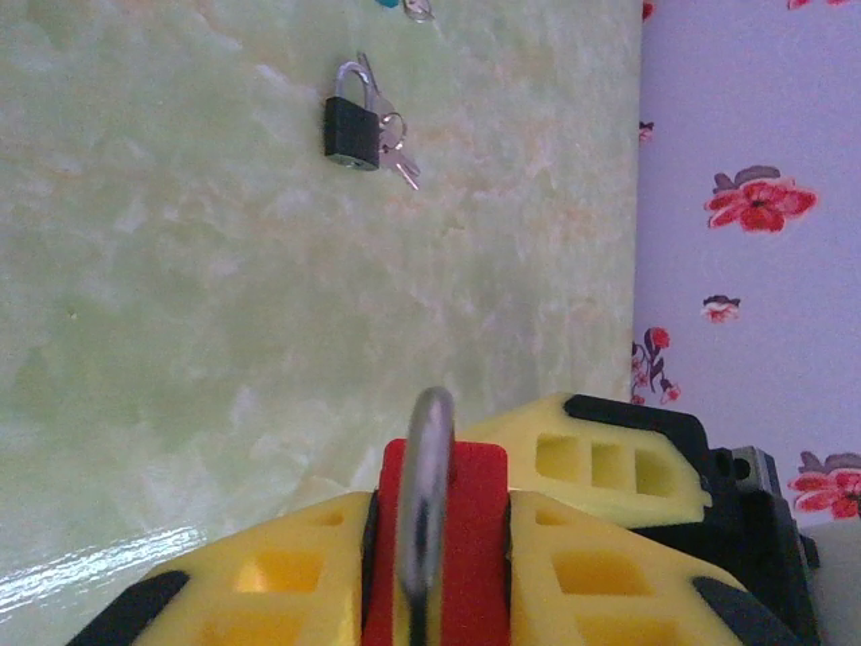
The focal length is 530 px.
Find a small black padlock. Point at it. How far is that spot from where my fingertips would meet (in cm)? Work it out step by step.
Where the fingertips would meet: at (436, 488), depth ≈ 9.5 cm
Small black padlock: at (351, 127), depth ≈ 25.7 cm
Ahead = object depth - fingertip depth = 25.7 - 9.5 = 16.2 cm
Right of the fingertips ≈ -4.0 cm
Down from the fingertips ≈ -12.5 cm
Distance = sqrt(ahead^2 + right^2 + down^2) = sqrt(16.2^2 + (-4.0)^2 + (-12.5)^2) = 20.8 cm
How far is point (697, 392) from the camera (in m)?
0.690
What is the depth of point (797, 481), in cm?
62.6
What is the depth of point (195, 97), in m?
0.204
